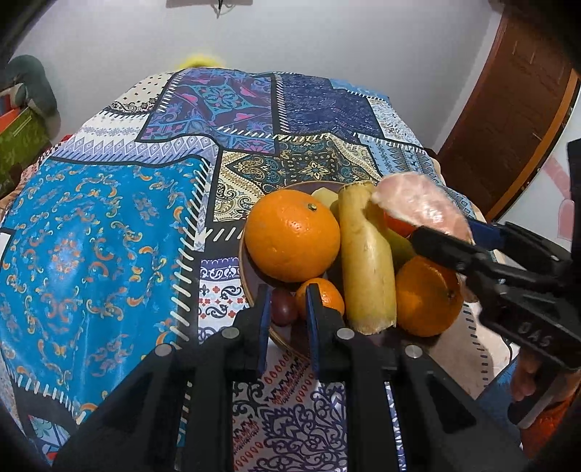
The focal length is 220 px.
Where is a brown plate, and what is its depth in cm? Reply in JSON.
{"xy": [291, 338], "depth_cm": 12.6}
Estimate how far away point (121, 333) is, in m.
0.111
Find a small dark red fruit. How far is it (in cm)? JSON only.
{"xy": [283, 305], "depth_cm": 13.0}
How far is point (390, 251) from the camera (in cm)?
14.1
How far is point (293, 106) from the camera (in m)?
0.360
